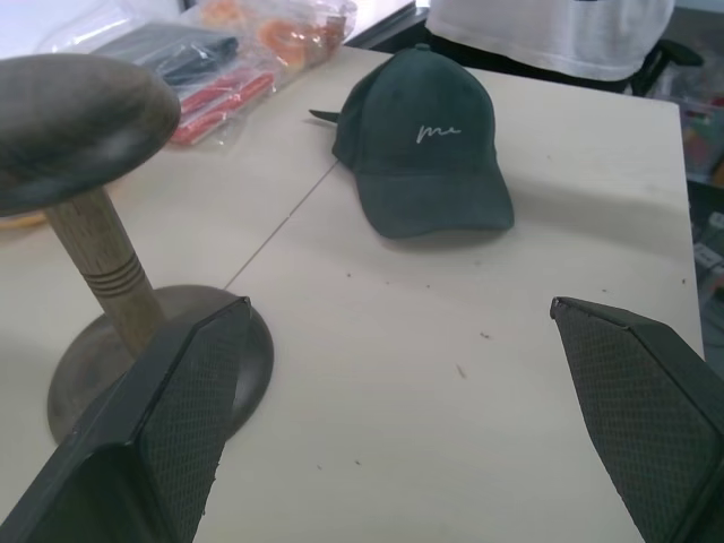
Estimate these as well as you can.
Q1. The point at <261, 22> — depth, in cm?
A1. 63.5

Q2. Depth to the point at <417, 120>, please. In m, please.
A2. 0.443

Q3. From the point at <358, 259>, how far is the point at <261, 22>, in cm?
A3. 44.0

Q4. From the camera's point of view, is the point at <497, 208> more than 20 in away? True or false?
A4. False.

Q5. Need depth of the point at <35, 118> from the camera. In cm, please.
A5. 16.3

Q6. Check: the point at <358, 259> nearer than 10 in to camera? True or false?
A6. False.

